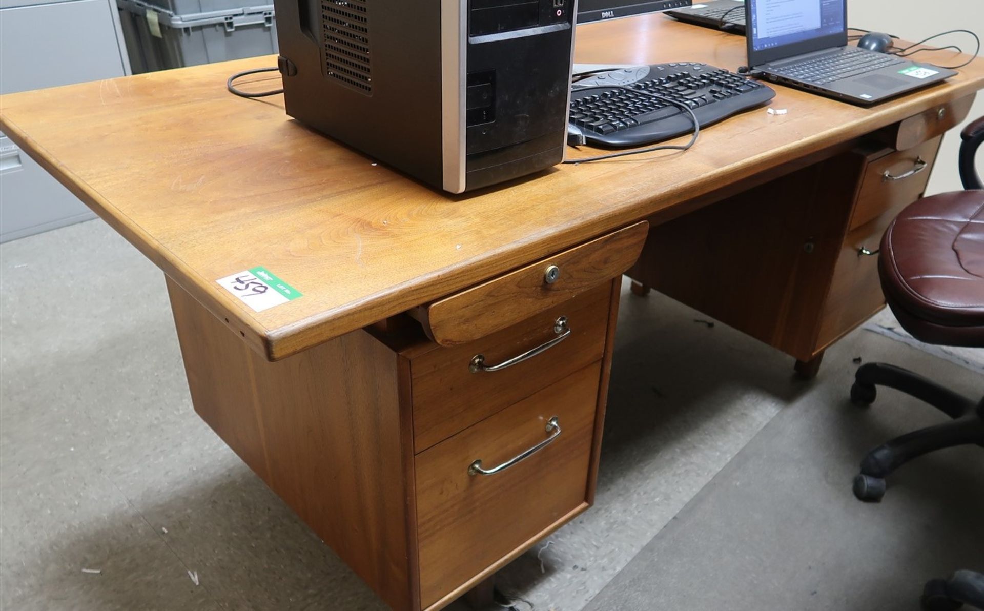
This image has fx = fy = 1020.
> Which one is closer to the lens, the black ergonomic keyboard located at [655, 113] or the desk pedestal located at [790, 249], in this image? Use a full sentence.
Between the black ergonomic keyboard located at [655, 113] and the desk pedestal located at [790, 249], the one more in the foreground is the black ergonomic keyboard.
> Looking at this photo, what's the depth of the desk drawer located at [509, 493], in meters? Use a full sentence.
The camera sees the desk drawer located at [509, 493] at a depth of 1.701 meters.
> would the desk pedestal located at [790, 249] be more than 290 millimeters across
Yes
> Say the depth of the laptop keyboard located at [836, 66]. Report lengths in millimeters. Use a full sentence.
The distance from the camera to the laptop keyboard located at [836, 66] is 2107 millimeters.
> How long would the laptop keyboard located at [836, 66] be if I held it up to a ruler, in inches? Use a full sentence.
The estimate for the length of the laptop keyboard located at [836, 66] is 10.9 inches.
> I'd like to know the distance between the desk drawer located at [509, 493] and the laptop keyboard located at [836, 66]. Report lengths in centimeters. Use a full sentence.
The desk drawer located at [509, 493] and the laptop keyboard located at [836, 66] sit about 113.4 centimeters from each other.
